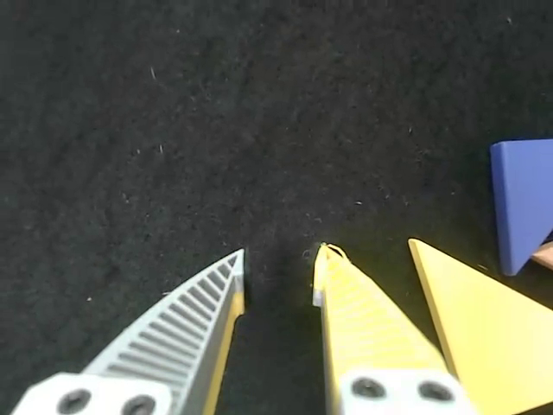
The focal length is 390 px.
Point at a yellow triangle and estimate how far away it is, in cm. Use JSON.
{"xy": [494, 332], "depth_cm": 13.6}
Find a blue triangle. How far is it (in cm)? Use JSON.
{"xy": [521, 163], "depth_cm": 14.1}
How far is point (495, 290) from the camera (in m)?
0.137
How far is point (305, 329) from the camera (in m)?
0.143
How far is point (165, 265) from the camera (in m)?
0.142
